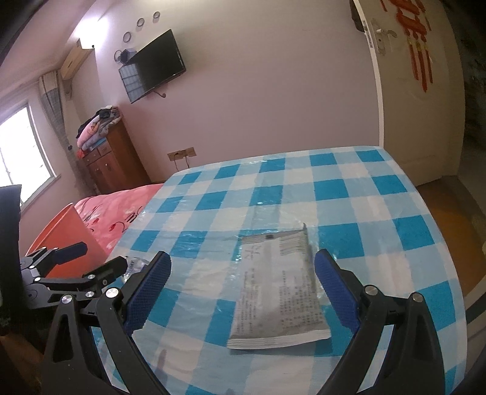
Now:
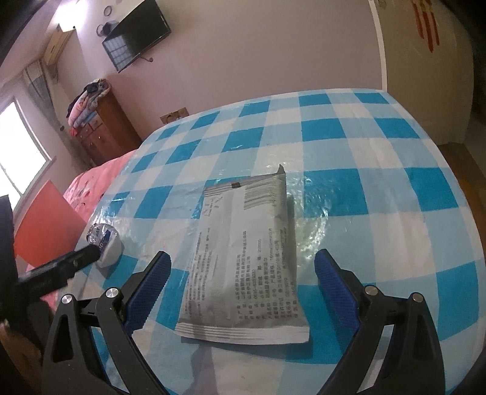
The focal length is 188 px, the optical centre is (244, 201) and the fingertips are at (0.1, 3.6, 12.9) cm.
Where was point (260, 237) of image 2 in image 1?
[295, 274]
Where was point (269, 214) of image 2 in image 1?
[300, 259]
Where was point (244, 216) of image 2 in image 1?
[282, 260]
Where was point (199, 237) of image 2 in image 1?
[245, 275]
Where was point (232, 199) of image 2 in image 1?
[270, 248]
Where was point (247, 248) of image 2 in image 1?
[286, 282]
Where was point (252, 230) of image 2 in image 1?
[289, 270]
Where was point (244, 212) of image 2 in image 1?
[281, 258]
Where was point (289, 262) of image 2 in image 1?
[315, 289]
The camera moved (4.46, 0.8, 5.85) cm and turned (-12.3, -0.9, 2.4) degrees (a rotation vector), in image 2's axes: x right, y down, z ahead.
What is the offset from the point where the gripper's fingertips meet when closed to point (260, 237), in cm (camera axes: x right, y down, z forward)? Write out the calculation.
Same point in image 1: (295, 274)
Lens distortion: too large to triangulate
Depth by eye: about 12.1 cm
Right of the camera = (x - centre x) * depth / focal length = (260 - 244) * 12.1 / 188 = 1.0 cm
Down from the camera = (y - centre y) * depth / focal length = (237 - 201) * 12.1 / 188 = 2.3 cm
From the fingertips = (right, down, depth) - fingertips = (1.0, 2.3, 12.1) - (0.1, 3.6, 12.9) = (0.9, -1.3, -0.8) cm
Would the fingertips close on that exact spot? maybe
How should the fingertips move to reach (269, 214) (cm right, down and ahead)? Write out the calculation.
Same point in image 1: (300, 259)
Lens distortion: too large to triangulate
Depth by eye: about 12.9 cm
Right of the camera = (x - centre x) * depth / focal length = (269 - 244) * 12.9 / 188 = 1.7 cm
Down from the camera = (y - centre y) * depth / focal length = (214 - 201) * 12.9 / 188 = 0.9 cm
From the fingertips = (right, down, depth) - fingertips = (1.7, 0.9, 12.9) - (0.1, 3.6, 12.9) = (1.6, -2.7, 0.0) cm
Would the fingertips close on that exact spot? no
